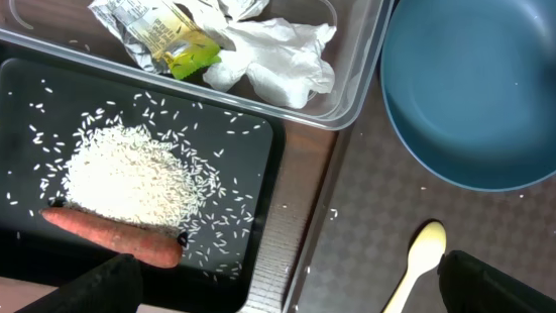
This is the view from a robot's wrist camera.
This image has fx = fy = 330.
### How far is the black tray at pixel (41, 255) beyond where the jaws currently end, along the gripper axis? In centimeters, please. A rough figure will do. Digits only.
16

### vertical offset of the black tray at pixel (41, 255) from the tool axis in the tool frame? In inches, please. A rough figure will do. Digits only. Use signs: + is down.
6

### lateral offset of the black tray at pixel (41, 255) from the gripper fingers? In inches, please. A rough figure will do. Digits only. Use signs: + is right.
-9

